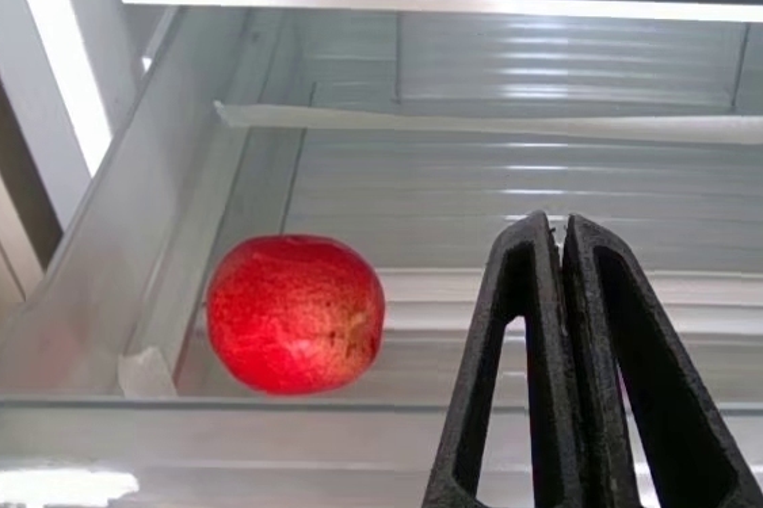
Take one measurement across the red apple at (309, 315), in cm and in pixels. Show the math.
Physical size ≈ 9.0 cm
Edge pixels: (205, 315), (385, 315)
Apparent size = 385 − 205 = 180 px
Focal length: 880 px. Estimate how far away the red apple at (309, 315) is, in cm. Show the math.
Distance from the camera = focal length × physical size ÷ apparent size = 880 × 9.0 ÷ 180 = 44.0 cm
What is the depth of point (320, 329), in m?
0.434
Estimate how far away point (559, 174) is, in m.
0.566
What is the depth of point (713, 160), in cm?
58.1
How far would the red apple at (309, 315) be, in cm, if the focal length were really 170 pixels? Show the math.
Distance from the camera = focal length × physical size ÷ apparent size = 170 × 9.0 ÷ 180 = 8.5 cm
